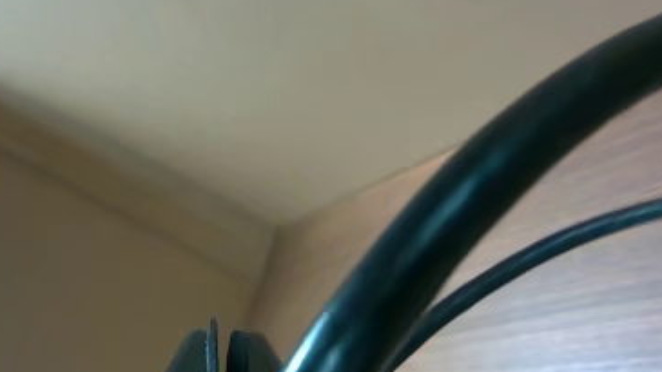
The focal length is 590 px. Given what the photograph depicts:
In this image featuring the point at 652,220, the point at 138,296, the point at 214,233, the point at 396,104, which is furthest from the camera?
the point at 214,233

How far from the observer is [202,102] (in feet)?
2.696

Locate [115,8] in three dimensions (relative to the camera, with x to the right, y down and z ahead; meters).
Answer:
(-0.269, -0.222, 0.689)

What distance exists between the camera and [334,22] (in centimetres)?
63.5

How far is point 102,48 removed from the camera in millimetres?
764

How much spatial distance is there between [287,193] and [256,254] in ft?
0.511

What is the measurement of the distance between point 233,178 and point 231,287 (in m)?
0.198

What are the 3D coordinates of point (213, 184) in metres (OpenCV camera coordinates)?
(-0.209, -0.003, 1.020)

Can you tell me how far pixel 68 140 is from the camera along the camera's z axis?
3.115 feet

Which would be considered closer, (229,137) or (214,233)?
(229,137)

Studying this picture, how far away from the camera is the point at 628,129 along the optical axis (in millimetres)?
563

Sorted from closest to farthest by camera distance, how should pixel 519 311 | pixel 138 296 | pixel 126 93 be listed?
pixel 519 311 < pixel 126 93 < pixel 138 296

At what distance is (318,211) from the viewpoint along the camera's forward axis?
39.78 inches

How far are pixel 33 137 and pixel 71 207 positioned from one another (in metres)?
0.137

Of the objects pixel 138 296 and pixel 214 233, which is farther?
pixel 214 233

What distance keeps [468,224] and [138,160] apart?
0.991 metres

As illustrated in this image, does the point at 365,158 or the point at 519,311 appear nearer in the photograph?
the point at 519,311

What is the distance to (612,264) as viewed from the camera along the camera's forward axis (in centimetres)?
51.5

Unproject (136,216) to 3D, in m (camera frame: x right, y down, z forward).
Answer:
(-0.336, 0.055, 0.984)

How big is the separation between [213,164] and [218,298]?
0.240 metres

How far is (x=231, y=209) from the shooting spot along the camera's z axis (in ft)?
3.503

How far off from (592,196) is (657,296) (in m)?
0.113

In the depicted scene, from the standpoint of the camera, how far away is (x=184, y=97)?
81.9 centimetres
